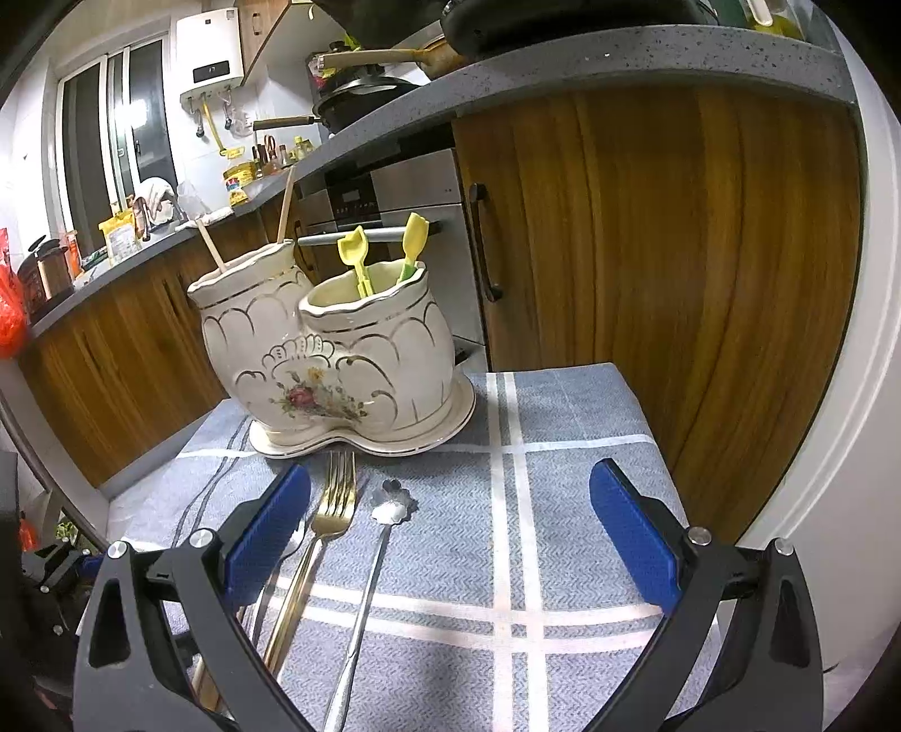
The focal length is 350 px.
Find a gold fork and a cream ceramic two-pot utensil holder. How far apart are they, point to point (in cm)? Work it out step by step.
Gold fork: pixel (333, 517), depth ≈ 20.2 cm
Cream ceramic two-pot utensil holder: pixel (367, 367), depth ≈ 18.4 cm
Difference in the image plane ≈ 10.1 cm
Depth difference = 20.2 - 18.4 = 1.8 cm
Total distance = sqrt(difference in the image plane^2 + depth difference^2) = sqrt(10.1^2 + 1.8^2) = 10.3 cm
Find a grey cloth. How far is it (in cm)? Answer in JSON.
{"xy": [451, 656], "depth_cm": 11.8}
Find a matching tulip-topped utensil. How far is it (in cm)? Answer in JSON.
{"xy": [355, 245], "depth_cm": 22.9}
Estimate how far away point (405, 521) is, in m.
0.194
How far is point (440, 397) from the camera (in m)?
0.219
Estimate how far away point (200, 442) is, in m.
0.291
